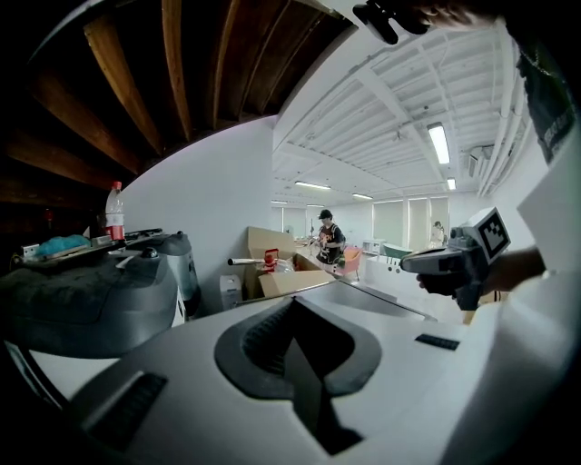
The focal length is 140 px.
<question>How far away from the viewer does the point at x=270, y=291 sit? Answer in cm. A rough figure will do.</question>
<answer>70cm.</answer>
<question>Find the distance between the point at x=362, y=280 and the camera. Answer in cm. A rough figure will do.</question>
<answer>332cm.</answer>
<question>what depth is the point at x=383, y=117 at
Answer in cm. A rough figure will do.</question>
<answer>130cm.</answer>
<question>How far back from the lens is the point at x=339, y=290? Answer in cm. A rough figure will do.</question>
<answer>62cm.</answer>
